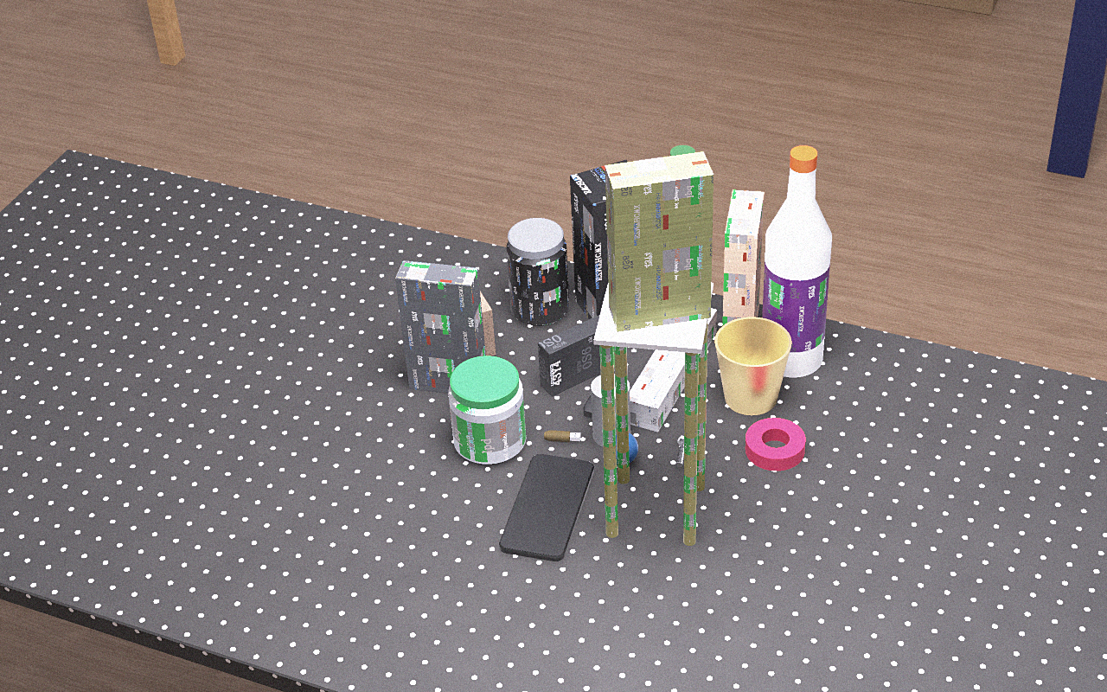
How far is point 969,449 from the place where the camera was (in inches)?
79.14

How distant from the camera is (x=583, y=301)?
87.19 inches

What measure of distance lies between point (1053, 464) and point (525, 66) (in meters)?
2.362

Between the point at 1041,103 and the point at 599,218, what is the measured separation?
2.128m

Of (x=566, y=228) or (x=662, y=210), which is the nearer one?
(x=662, y=210)

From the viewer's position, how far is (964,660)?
178.0 centimetres

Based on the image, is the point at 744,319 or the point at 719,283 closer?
the point at 744,319

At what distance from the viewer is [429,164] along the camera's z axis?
382.7 cm

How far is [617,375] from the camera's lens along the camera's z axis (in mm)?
1886

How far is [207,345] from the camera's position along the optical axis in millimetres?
2210

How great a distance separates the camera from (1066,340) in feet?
10.811

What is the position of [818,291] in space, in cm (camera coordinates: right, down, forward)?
(30.9, -6.4, 203.8)

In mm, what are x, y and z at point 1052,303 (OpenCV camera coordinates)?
(963, -83, 3379)

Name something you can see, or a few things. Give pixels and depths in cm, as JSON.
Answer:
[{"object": "cup", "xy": [751, 363], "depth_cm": 209.9}]

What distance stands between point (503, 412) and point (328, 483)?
0.733ft

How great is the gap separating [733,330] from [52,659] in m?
1.365

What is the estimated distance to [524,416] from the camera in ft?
6.639
